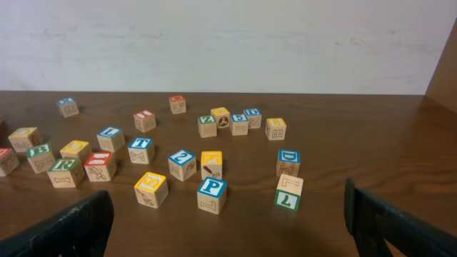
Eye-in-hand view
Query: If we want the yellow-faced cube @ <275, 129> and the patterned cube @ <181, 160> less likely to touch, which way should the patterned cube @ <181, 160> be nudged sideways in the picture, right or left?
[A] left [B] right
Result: [A] left
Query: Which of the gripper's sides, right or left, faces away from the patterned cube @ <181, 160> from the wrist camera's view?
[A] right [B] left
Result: [A] right
